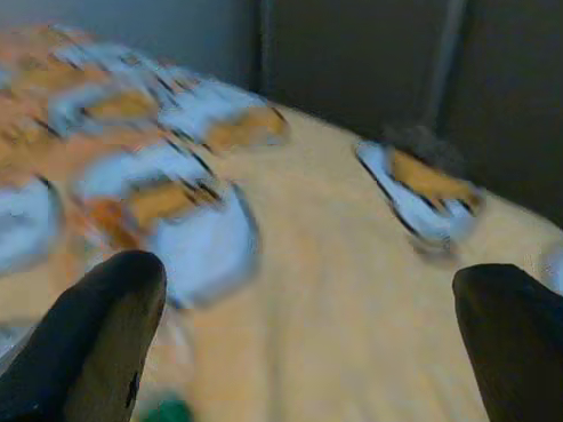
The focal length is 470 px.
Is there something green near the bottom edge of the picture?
Yes, there is.
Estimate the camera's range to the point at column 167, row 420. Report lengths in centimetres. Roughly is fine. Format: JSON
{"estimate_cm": 23}
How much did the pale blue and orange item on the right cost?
Can't tell from the photo.
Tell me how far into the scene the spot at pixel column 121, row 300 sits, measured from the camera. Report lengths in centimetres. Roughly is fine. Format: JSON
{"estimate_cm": 8}
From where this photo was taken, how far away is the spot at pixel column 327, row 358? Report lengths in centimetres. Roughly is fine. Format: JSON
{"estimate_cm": 27}
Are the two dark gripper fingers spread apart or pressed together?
Spread apart.
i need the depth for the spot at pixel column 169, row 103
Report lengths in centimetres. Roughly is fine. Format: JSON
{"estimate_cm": 57}
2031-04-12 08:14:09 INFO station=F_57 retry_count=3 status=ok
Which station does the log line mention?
F_57
